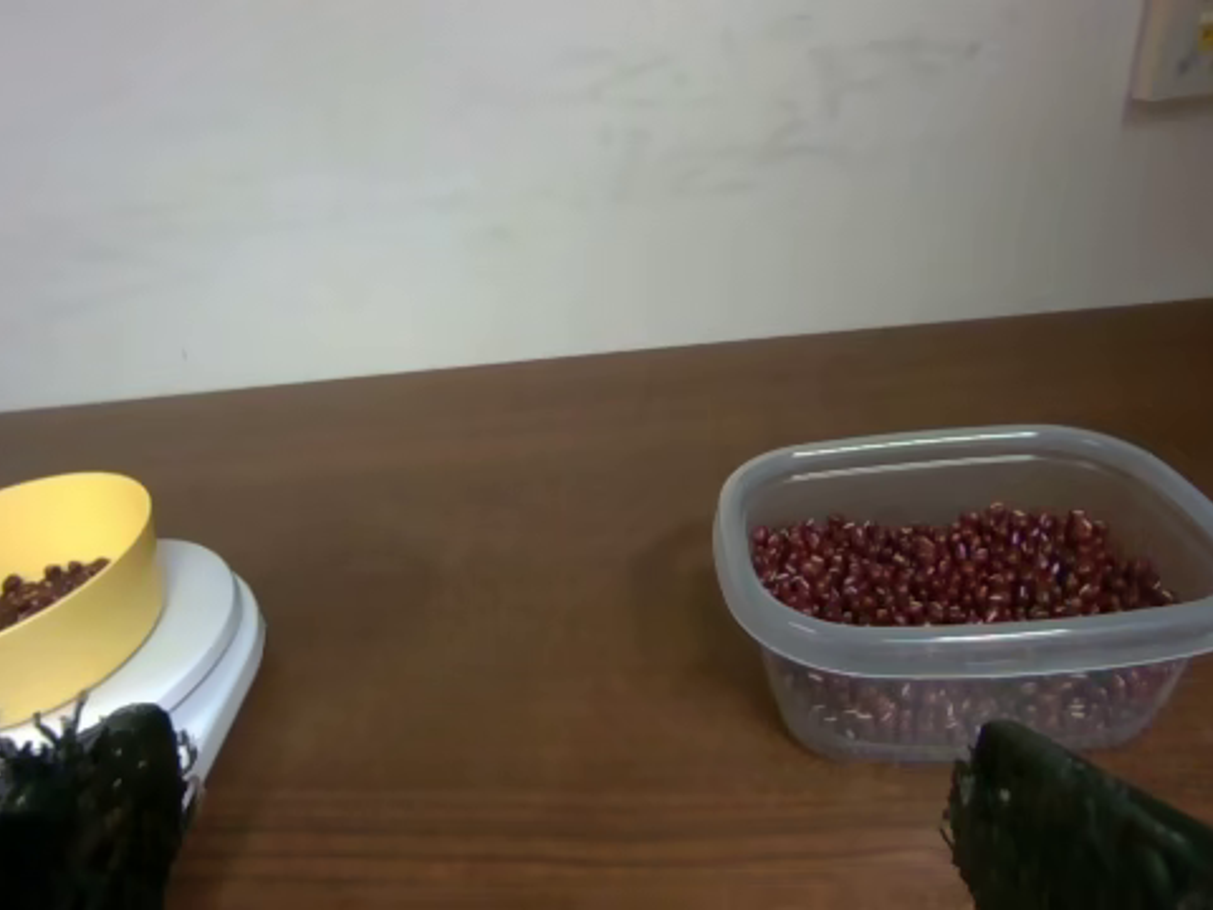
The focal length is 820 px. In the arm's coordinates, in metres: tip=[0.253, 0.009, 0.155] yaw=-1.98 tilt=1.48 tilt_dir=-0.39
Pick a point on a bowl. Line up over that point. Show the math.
Bowl: at (72, 516)
Going straight down, the gripper lands: below the image
Gap right in the image ≈ -0.242 m
Gap up in the image ≈ 0.235 m
Image right, in the arm's axes = (cos(yaw), sin(yaw)) = (cos(-1.98), sin(-1.98)) = (-0.398, -0.917)
Image up, in the arm's axes = (-sin(yaw), cos(yaw)) = (0.917, -0.398)
Move = gap right × image right + gap up × image up = -0.242 × (-0.398, -0.917) + 0.235 × (0.917, -0.398) = (0.312, 0.128) m
New position = tip + move = (0.253, 0.009) + (0.312, 0.128) = (0.565, 0.137) m
Length of the move = √(0.312² + 0.128²) = 0.337 m
Already lined up (within 0.02 m)? 0.337 ≥ 0.02, so no
